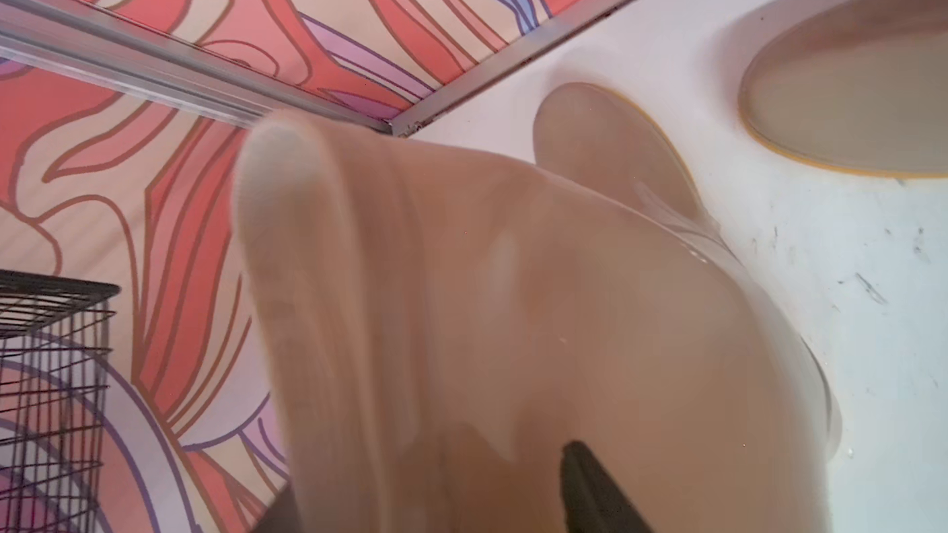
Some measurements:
TCP move to the glossy beige rubber boot at (936, 79) (L/R, U/D, F/B) ... 7.9 inches right, 2.0 inches up and 5.0 inches forward
